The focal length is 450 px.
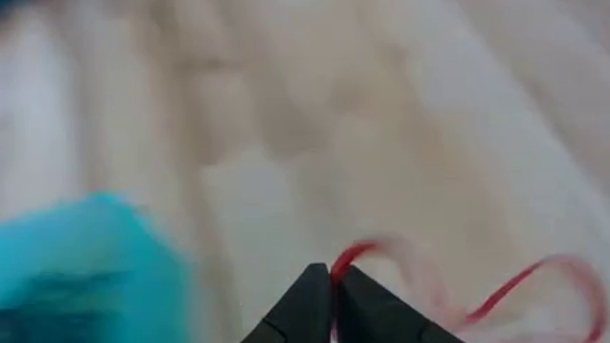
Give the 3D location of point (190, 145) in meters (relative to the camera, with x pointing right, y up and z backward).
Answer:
(-0.072, 0.016, -0.283)

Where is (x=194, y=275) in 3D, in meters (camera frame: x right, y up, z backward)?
(-0.060, -0.057, -0.241)

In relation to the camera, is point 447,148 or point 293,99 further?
point 293,99

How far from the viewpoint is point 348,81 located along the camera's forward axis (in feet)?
0.881

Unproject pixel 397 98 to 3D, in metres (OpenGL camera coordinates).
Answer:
(0.050, 0.040, -0.253)

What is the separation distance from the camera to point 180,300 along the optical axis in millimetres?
231

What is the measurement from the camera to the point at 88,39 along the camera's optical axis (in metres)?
0.363

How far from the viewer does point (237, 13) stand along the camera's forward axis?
32.3cm

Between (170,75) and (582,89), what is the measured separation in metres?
0.246

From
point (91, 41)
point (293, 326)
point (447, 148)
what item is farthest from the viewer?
point (91, 41)

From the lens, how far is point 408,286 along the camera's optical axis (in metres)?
0.206

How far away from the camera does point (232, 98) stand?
0.289m

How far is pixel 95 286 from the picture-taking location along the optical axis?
0.807 ft

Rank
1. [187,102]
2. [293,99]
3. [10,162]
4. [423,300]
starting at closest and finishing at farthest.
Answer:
[423,300]
[293,99]
[187,102]
[10,162]

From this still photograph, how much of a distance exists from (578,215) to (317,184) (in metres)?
0.122

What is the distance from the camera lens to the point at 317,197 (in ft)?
0.789

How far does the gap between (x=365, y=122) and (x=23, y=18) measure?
345mm

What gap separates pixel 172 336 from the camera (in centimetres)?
21.2

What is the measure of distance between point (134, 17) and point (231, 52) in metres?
0.105

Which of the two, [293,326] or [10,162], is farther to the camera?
[10,162]

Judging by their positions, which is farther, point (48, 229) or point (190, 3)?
point (190, 3)

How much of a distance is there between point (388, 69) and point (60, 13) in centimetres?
29.9

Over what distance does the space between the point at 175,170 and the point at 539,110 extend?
204mm
